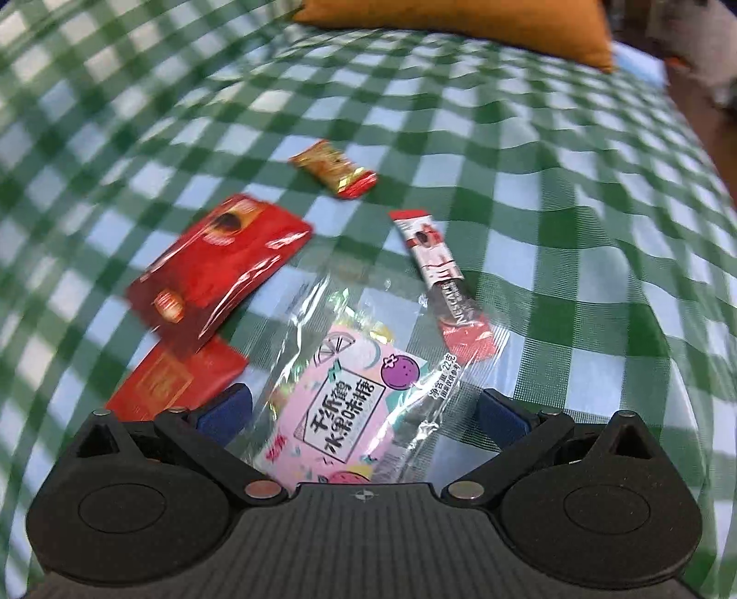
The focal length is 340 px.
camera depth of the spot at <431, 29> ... 387 mm
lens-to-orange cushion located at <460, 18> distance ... 359 mm
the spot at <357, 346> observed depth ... 144 mm
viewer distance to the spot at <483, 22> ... 353 mm
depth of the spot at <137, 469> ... 54 mm
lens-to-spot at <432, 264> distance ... 160 mm
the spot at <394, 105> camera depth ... 236 mm
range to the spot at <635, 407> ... 110 mm
